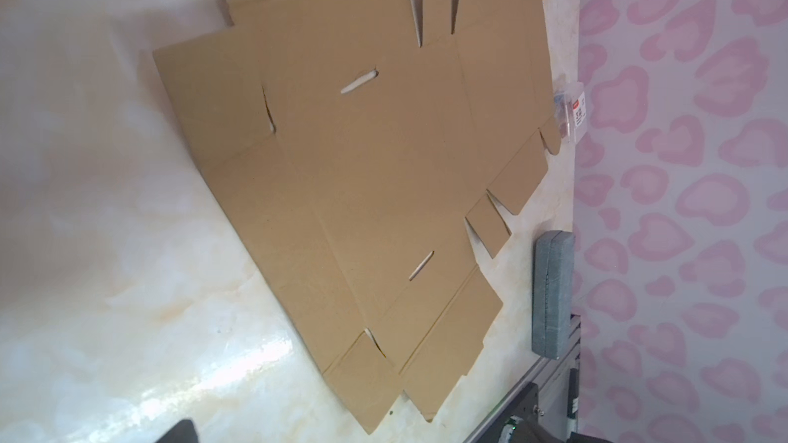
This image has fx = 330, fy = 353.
Q: What width must the gripper clear to close on the grey block located at <555, 243>?
A: 5.2 centimeters
Q: Compute the depth of the cardboard located at <357, 135> in camera coordinates.
A: 23.1 centimeters
Q: Sanity check: how long is the grey block located at <555, 243> really?
A: 16.5 centimeters
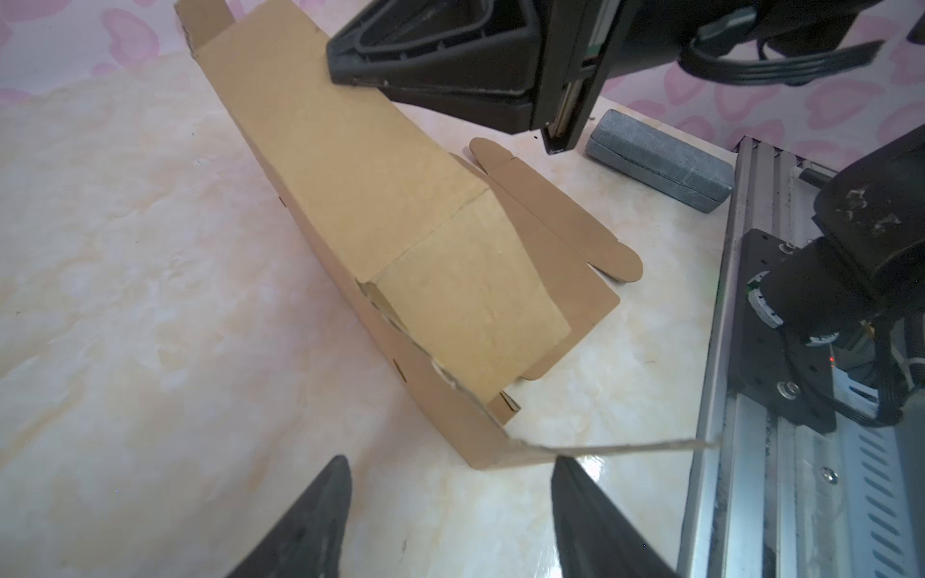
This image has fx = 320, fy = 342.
Q: Compute the depth of the grey block located at <666, 163> in camera coordinates.
A: 36.4 centimeters
